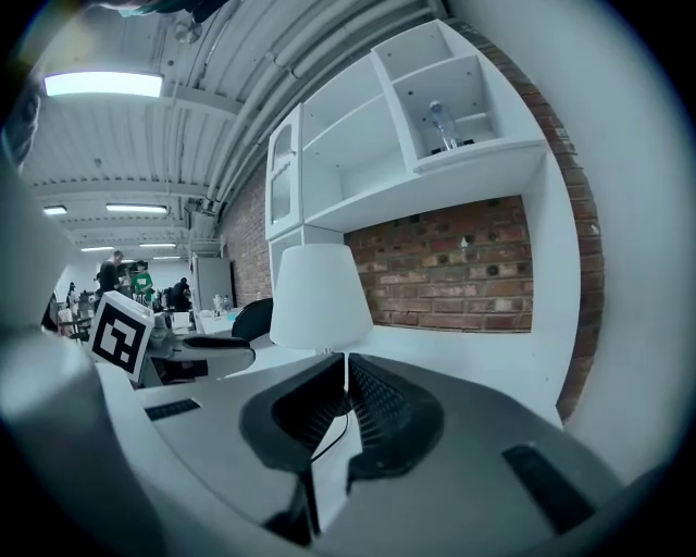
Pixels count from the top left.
estimated 3D distance, point (x=343, y=133) to point (x=282, y=272):
21.8 inches
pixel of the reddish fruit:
Not in frame
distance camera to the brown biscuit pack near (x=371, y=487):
Brown biscuit pack not visible
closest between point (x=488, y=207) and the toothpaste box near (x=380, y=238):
No toothpaste box in this image
point (x=231, y=256) depth from viewpoint:
91.7 inches
lamp (x, y):
(x=319, y=296)
